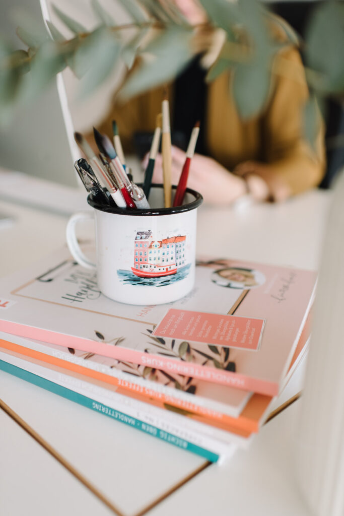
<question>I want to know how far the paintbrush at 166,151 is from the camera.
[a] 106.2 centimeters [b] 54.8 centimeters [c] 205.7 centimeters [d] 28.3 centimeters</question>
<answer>[b] 54.8 centimeters</answer>
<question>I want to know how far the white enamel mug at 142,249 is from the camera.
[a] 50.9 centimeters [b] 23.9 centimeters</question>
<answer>[a] 50.9 centimeters</answer>
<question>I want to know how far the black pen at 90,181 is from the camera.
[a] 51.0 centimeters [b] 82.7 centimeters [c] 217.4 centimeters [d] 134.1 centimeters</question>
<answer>[a] 51.0 centimeters</answer>
